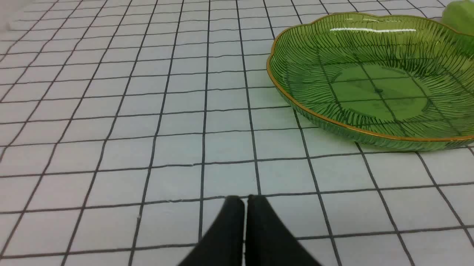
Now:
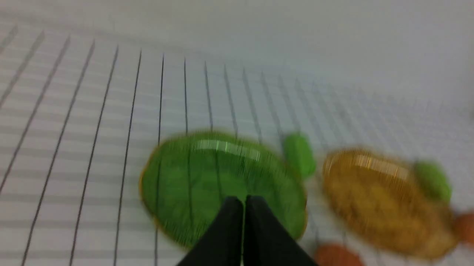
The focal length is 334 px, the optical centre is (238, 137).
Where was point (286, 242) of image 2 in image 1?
on the gripper
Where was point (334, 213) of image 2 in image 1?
out of view
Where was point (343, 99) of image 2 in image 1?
out of view
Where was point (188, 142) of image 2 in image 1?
[314, 32]
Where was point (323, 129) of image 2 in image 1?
out of view
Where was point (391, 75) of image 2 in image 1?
out of view
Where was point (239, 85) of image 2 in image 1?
out of view
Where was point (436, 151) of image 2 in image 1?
out of view
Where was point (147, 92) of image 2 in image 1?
[252, 19]
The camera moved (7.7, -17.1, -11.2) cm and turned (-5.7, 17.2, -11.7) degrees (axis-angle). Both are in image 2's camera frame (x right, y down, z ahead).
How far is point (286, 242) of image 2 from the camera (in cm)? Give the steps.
In image 1: it moves with the camera, so can't triangulate
Estimated depth ≈ 8.4 cm
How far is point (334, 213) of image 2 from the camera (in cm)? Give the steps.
In image 1: out of view, so can't triangulate
Estimated depth ≈ 55.6 cm
